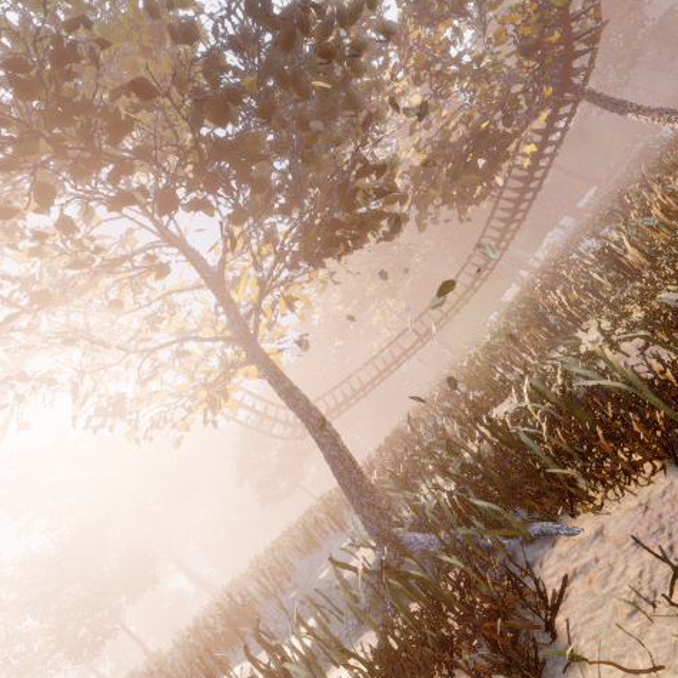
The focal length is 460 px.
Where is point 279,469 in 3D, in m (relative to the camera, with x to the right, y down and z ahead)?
(-5.61, 12.06, 40.85)

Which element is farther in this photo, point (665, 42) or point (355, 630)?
point (665, 42)

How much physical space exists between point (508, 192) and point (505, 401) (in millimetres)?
60926

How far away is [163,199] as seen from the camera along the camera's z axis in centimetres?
752

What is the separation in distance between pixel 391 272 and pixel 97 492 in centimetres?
4272

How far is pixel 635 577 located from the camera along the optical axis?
3.52m

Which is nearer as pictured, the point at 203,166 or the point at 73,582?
the point at 203,166

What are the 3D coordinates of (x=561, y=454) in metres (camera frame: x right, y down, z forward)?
(2.96, 1.58, 6.45)

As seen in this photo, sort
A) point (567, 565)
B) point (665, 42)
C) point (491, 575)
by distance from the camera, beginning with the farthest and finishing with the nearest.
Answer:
point (665, 42)
point (491, 575)
point (567, 565)

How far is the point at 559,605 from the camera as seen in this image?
3.68 m

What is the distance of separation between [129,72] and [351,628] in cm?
1228

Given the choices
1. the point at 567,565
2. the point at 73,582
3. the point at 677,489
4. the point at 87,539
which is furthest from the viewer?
the point at 87,539

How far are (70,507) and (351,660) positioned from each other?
44.2m

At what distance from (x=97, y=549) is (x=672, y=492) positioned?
40313 millimetres

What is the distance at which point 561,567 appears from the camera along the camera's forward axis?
437cm

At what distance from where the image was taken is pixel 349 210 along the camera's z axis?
1107cm

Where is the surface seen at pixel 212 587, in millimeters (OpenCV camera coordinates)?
(-12730, 24769, 43011)

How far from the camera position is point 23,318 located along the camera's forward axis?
2404cm

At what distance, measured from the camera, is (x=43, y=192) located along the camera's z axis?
6.99 metres

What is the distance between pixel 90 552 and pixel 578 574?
3775cm

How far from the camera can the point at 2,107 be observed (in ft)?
30.7

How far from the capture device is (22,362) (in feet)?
77.4

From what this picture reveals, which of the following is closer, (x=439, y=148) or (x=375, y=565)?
(x=375, y=565)
